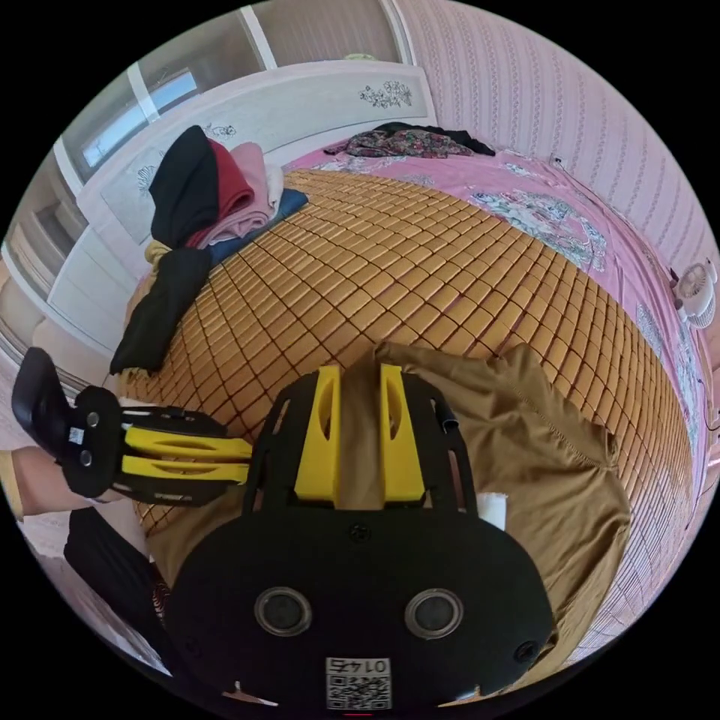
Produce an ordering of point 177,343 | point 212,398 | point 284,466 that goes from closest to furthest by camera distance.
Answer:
point 284,466, point 212,398, point 177,343

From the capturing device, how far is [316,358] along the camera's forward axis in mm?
233

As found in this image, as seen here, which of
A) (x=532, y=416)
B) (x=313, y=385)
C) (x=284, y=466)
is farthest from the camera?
(x=532, y=416)

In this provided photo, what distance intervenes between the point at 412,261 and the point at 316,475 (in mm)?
292

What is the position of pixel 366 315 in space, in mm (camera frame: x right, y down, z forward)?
(6, -62, 245)

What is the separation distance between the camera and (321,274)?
28.6cm

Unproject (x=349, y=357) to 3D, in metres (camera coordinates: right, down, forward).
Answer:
(-0.013, -0.011, 0.228)

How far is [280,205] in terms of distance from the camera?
352 millimetres

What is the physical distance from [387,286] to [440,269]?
0.081 metres

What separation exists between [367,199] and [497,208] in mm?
289

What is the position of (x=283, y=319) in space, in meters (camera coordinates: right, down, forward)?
(-0.103, -0.064, 0.264)

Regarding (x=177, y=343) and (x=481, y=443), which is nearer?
(x=481, y=443)

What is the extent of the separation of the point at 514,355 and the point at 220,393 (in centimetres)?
35.0

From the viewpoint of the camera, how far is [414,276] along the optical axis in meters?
0.260

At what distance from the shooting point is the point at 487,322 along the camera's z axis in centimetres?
21.8

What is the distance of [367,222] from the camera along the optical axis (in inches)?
12.95

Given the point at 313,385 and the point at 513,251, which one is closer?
the point at 313,385

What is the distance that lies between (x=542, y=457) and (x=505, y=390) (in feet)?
0.269

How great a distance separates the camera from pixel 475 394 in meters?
0.191

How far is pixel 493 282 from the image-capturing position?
24.0 cm

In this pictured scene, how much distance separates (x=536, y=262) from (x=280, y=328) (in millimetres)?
408

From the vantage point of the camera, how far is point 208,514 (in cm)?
17.2

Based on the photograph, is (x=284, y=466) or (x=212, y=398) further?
(x=212, y=398)
